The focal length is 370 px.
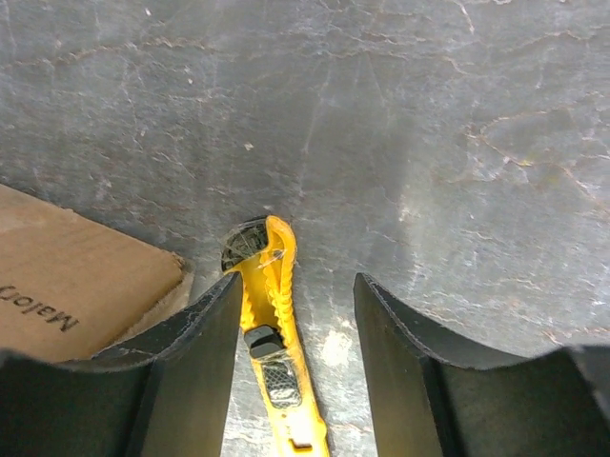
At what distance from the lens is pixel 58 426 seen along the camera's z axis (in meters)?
0.043

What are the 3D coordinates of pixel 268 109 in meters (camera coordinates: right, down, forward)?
(-0.014, -0.047, 0.146)

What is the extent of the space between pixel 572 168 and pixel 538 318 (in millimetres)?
63

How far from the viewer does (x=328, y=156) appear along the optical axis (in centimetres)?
14.9

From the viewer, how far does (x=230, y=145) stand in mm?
151

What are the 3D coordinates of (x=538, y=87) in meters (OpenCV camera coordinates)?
(0.086, -0.053, 0.136)

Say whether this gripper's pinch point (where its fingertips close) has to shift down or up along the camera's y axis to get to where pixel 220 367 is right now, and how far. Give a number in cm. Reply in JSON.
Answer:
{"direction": "down", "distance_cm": 2.0}

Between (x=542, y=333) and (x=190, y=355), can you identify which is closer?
(x=190, y=355)

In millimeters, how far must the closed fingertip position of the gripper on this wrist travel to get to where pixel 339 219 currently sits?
31

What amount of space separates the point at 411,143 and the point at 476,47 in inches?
1.59

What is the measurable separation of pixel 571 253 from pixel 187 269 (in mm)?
161

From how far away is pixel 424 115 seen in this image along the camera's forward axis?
14.2 centimetres

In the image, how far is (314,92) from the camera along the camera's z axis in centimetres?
14.3

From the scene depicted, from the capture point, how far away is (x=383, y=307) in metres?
0.104

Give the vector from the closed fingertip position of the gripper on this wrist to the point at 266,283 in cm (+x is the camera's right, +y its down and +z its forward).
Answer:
(-1.3, 0.1, 0.4)

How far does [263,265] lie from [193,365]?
7.2cm

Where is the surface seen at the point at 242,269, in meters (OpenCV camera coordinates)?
(-0.025, 0.017, 0.153)

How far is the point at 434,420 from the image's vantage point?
62mm

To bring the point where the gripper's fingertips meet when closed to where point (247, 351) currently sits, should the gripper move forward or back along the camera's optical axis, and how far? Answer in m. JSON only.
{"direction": "forward", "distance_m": 0.024}

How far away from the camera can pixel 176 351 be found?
0.075 m

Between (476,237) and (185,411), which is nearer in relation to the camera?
(185,411)

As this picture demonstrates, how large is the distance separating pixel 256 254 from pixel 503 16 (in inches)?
4.98

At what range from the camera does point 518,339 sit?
0.524ft

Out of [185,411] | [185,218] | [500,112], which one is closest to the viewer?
[185,411]

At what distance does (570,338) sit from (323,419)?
11.5cm

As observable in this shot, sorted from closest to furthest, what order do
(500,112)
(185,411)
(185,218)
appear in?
(185,411)
(500,112)
(185,218)
